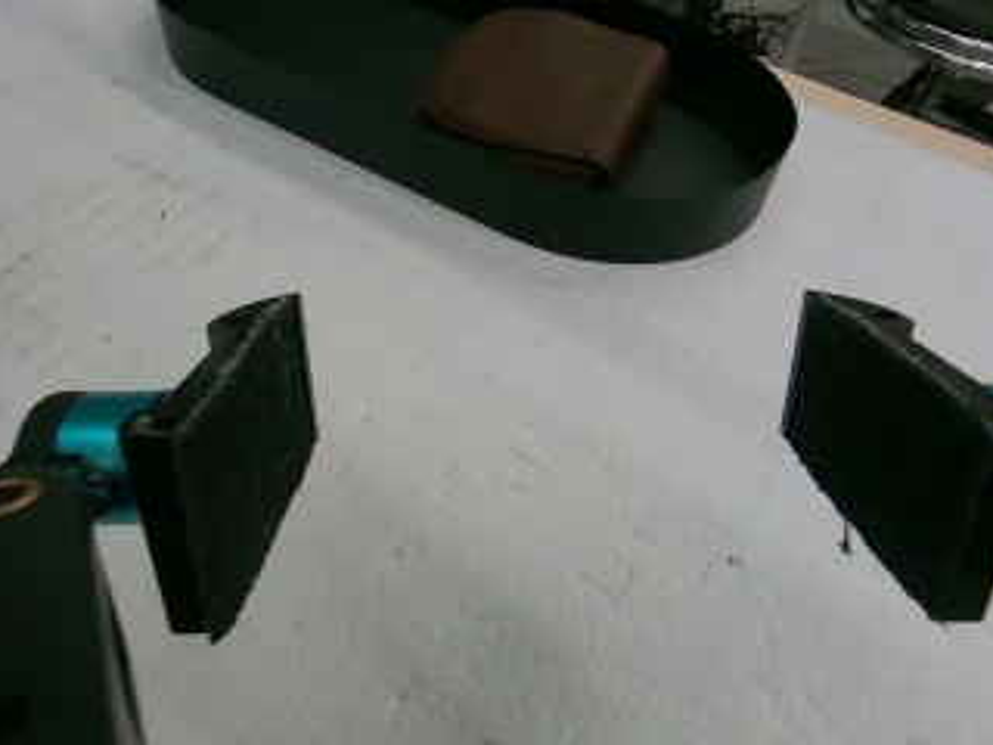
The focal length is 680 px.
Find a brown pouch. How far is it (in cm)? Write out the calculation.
Location: (544, 85)
Opposite edges: (443, 56), (644, 121)
Size in the image = √((644 − 443)² + (121 − 56)²) = 211 px
Physical size ≈ 8.4 cm
Depth = focal length × physical size / size in the image = 680 × 8.4 / 211 = 27.1 cm
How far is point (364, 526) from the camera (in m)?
0.168
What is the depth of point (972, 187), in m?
0.304
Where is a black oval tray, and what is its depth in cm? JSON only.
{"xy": [256, 57], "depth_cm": 25.8}
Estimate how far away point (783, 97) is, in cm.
27.5
